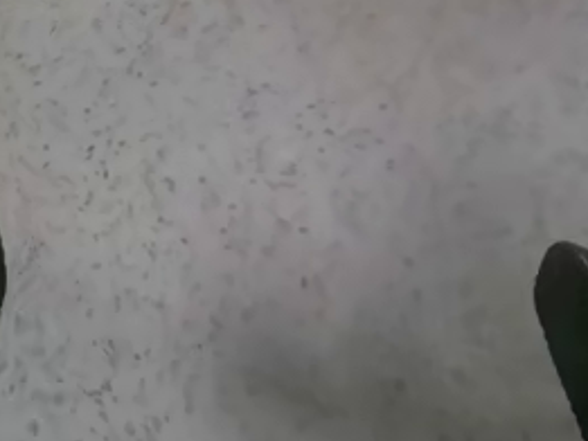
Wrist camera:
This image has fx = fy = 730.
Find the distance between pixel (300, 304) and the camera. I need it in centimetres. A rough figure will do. About 28 centimetres from the camera.
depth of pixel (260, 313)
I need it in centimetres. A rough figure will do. Estimated at 28 centimetres.
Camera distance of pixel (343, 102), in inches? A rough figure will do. Looks like 12 inches.
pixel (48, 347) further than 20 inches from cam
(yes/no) no
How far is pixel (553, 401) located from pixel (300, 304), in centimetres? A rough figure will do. Around 10 centimetres.
